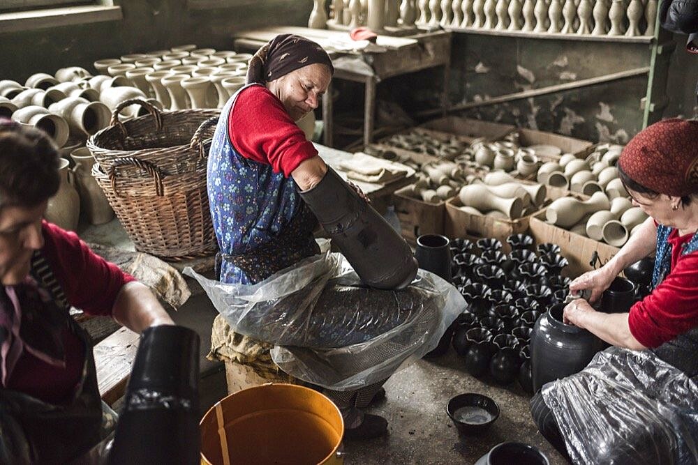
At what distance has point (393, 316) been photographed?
2330 mm

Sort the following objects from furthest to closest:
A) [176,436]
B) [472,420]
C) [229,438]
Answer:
[472,420], [229,438], [176,436]

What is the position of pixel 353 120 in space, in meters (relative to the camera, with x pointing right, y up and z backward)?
(0.04, 1.08, -6.39)

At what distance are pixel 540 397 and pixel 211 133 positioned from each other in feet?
5.50

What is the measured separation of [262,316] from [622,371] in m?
1.20

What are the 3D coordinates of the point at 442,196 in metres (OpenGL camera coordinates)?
(0.61, 0.23, -4.31)

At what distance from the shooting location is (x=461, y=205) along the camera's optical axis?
419cm

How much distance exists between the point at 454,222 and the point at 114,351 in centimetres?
227

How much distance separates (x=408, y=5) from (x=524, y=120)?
1.48 meters

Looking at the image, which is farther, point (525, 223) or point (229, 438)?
point (525, 223)

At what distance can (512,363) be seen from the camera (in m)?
2.78

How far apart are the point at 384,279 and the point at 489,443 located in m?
0.79

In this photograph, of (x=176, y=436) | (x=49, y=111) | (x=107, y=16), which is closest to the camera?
(x=176, y=436)

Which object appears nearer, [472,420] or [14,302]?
[14,302]

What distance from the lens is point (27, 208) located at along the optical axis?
1154 millimetres

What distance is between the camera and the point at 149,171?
8.34ft

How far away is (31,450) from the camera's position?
1.41m

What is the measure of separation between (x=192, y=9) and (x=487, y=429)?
4.36 metres

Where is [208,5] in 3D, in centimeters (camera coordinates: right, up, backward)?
(-118, 191, -557)

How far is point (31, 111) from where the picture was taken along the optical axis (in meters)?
3.19

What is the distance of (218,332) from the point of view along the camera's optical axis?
2.38m

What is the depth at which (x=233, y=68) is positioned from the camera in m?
4.52

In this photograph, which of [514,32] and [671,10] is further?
[514,32]
